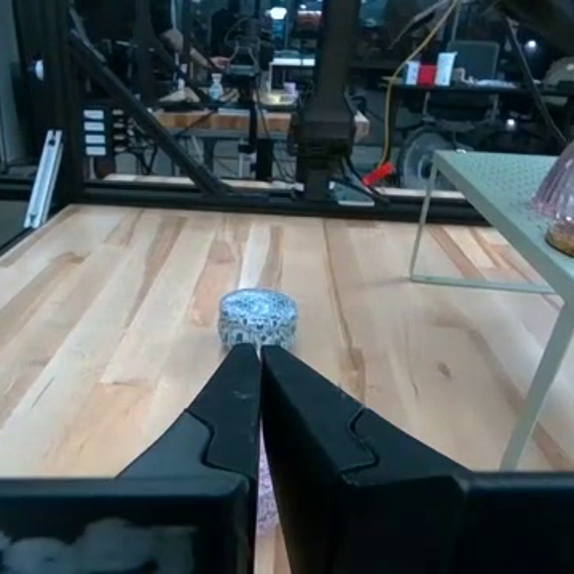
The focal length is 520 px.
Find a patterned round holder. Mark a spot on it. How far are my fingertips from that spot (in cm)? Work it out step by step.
Where the fingertips would meet: pixel (270, 373), depth: about 10.9 cm
Patterned round holder: pixel (259, 313), depth: about 39.2 cm
Forward = object depth - fingertip depth = 39.2 - 10.9 = 28.3 cm
Right of the fingertips: about 1.9 cm
Down from the fingertips: about 0.3 cm
Total distance = sqrt(forward^2 + right^2 + down^2) = sqrt(28.3^2 + 1.9^2 + 0.3^2) = 28.4 cm
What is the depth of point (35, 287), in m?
0.513
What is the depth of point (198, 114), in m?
1.700
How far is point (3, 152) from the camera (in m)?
3.330
